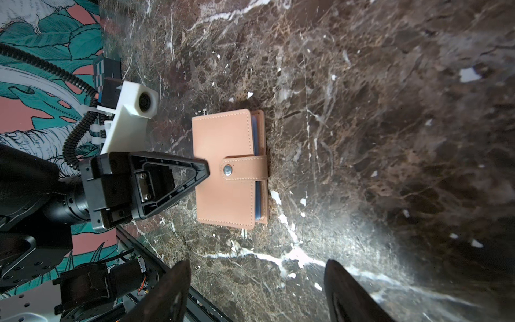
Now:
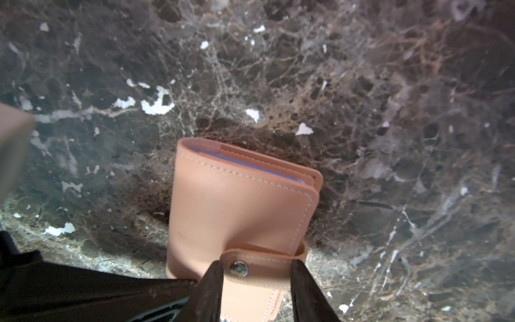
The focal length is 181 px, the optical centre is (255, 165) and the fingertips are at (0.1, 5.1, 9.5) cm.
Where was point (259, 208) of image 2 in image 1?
[227, 133]
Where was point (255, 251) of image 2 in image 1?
[234, 157]
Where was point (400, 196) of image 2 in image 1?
[301, 101]
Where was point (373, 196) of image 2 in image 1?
[288, 109]
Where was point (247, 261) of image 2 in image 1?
[231, 164]
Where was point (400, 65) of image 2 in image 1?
[275, 41]
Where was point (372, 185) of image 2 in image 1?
[286, 103]
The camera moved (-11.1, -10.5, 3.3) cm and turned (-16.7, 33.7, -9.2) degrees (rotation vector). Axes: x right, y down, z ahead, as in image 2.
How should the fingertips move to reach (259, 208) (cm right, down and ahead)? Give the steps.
In image 1: (227, 133)
Lens distortion: small
Corrected for the turn = (227, 133) rotated by (16.7, -33.7, 9.2) degrees = (90, 31)
Disparity in y = 31 - 208 = -177 px
Pixels from centre = 31 - 165 = -134 px
Depth = (focal length * move down - pixels from centre * move ahead) / disparity = (181 * (-10.5) - (-134) * 3.3) / (-177) = (-1900.5 - (-442.2)) / (-177) = -1458.3 / (-177) = 8.2 cm
Right of the camera ≈ 0.2 cm
Down from the camera ≈ 1.8 cm
Offset = (right, down, depth) - fingertips = (0.2, 1.8, 8.2) - (0.1, 5.1, 9.5) = (0.1, -3.3, -1.3) cm
Would closing now pinch that exact spot? no
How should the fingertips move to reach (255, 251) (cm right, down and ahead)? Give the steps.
In image 1: (234, 157)
Lens distortion: small
Corrected for the turn = (234, 157) rotated by (16.7, -33.7, 9.2) degrees = (102, 73)
Disparity in y = 73 - 251 = -178 px
Pixels from centre = 73 - 165 = -92 px
Depth = (focal length * move down - pixels from centre * move ahead) / disparity = (181 * (-10.5) - (-92) * 3.3) / (-178) = (-1900.5 - (-303.6)) / (-178) = -1596.9 / (-178) = 9.0 cm
Right of the camera ≈ 0.0 cm
Down from the camera ≈ 4.0 cm
Offset = (right, down, depth) - fingertips = (0.0, 4.0, 9.0) - (0.1, 5.1, 9.5) = (-0.1, -1.1, -0.5) cm
Would closing now pinch that exact spot? maybe
